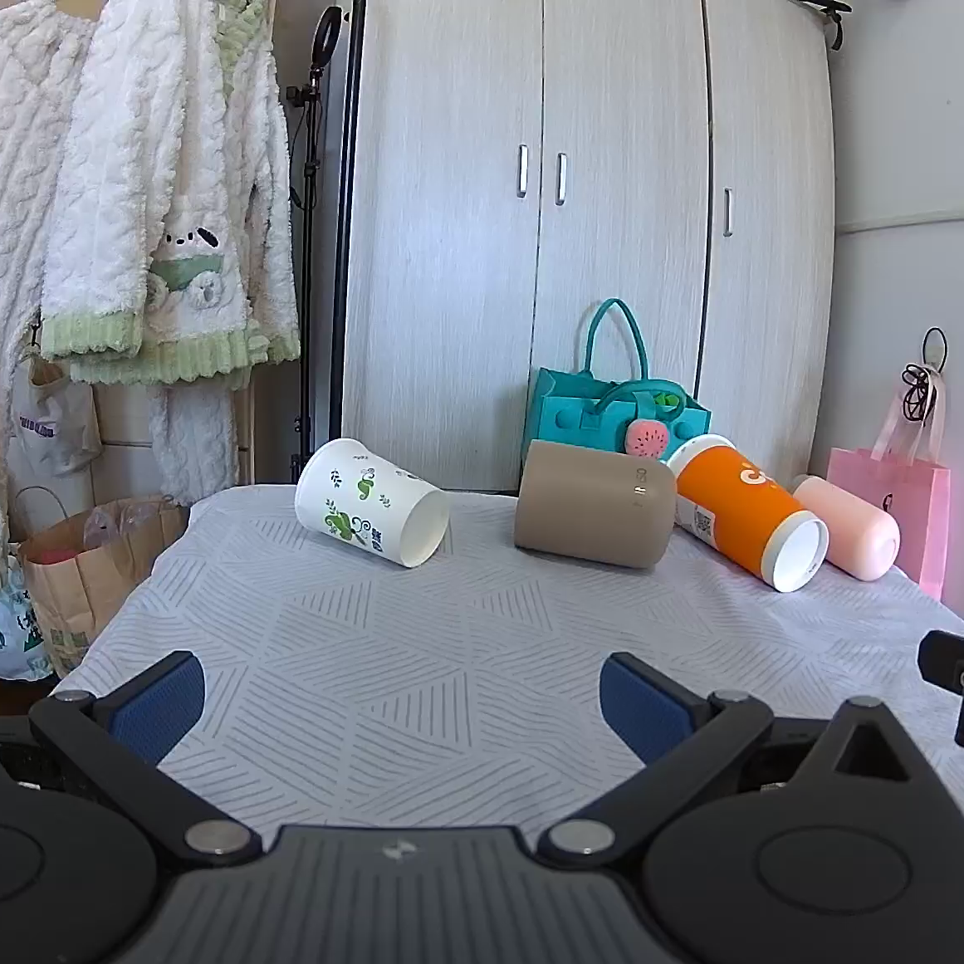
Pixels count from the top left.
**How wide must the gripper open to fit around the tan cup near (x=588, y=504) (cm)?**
approx. 7.1 cm

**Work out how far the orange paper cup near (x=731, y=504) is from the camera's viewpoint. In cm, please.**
approx. 40.2 cm

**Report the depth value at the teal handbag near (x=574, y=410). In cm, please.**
approx. 89.7 cm

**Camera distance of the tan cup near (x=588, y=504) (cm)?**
approx. 37.7 cm

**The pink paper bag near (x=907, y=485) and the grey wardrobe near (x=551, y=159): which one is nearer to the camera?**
the pink paper bag

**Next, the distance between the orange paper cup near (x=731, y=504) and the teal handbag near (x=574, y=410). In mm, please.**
approx. 517 mm

